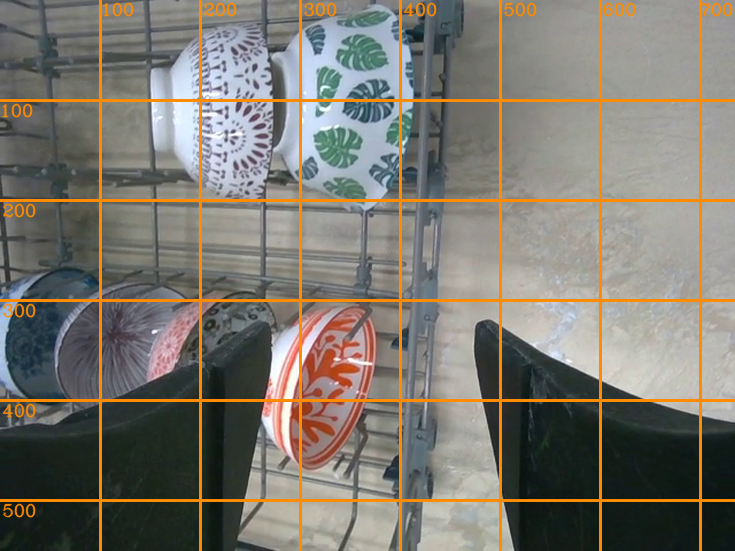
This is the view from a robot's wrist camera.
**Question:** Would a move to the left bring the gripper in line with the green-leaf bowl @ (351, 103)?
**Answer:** yes

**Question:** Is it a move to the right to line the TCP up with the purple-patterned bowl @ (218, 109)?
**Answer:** no

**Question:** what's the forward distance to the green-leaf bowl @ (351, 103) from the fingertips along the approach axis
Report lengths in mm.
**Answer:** 133

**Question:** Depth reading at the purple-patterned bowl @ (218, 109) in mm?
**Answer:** 249

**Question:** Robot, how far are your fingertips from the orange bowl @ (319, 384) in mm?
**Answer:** 175

